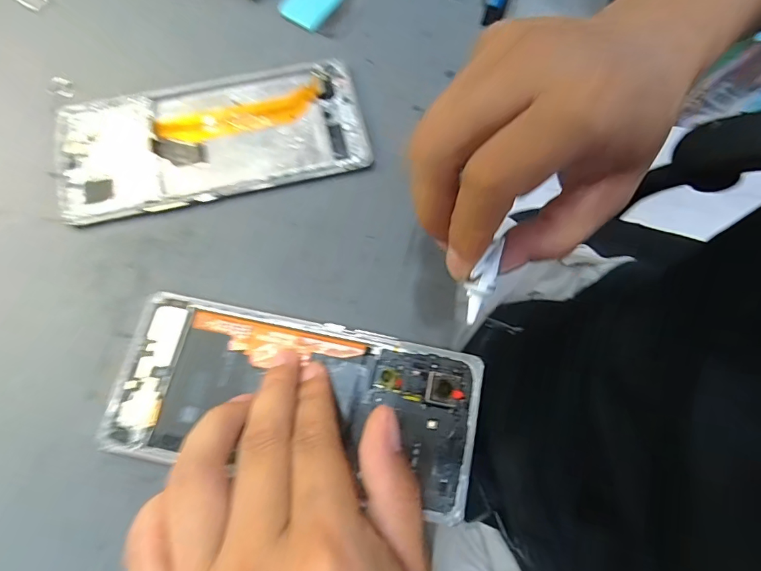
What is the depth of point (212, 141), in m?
0.235
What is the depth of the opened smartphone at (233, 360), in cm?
19.6
